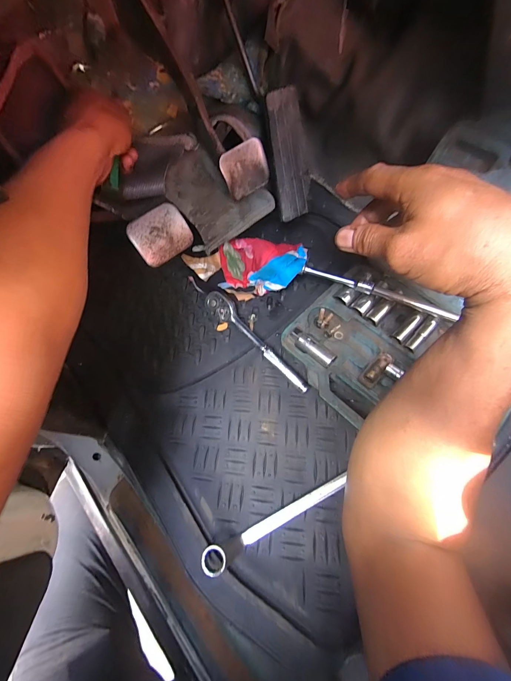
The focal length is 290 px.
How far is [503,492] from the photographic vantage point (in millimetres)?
328

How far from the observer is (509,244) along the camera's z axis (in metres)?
0.150

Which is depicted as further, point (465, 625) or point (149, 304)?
point (149, 304)

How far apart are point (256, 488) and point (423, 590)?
17.0cm

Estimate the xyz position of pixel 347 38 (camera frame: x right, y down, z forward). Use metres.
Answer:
(0.125, -0.410, 0.391)

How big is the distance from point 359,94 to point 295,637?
0.646 m

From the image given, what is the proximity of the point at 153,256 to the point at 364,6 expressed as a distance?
41.8 cm

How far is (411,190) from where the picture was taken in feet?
0.624

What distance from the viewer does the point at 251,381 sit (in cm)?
37.5

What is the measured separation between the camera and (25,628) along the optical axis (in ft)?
0.881

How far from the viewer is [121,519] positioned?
1.114ft

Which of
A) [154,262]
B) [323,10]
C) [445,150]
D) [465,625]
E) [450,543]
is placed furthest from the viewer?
[323,10]

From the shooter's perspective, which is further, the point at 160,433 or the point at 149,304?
the point at 149,304

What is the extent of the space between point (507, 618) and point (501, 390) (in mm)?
358

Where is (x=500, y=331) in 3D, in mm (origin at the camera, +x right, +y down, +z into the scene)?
(136, -5, 160)

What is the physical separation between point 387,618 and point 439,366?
0.570 ft

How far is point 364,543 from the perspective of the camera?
237 mm

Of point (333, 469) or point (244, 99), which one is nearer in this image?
point (333, 469)

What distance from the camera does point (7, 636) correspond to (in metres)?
0.251

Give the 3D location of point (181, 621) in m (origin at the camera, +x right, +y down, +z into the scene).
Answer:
(-0.077, 0.290, 0.296)

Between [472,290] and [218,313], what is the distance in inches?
11.78

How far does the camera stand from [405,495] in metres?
0.214

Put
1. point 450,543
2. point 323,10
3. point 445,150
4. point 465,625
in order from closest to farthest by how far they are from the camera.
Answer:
point 465,625, point 450,543, point 445,150, point 323,10
